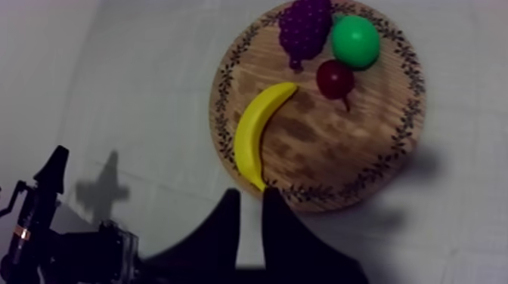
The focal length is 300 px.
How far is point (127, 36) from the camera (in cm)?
61.5
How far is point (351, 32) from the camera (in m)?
0.32
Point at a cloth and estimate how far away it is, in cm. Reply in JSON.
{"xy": [113, 91], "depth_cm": 59.1}
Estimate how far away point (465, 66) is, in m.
0.31
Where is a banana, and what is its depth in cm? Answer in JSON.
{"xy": [253, 128], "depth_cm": 38.1}
